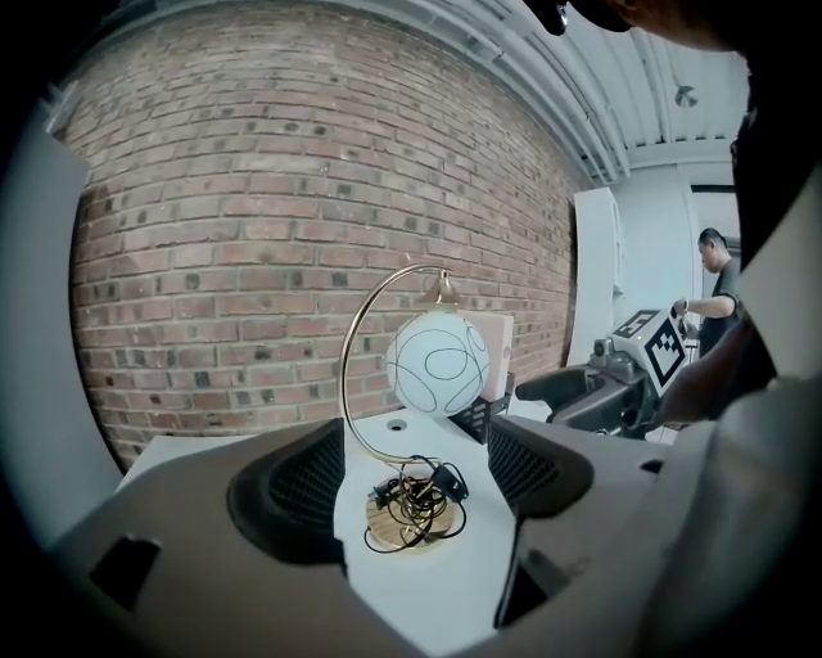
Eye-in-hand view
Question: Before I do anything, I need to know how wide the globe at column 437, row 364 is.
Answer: approx. 4.5 inches

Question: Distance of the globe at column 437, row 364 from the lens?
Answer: approx. 7.4 inches

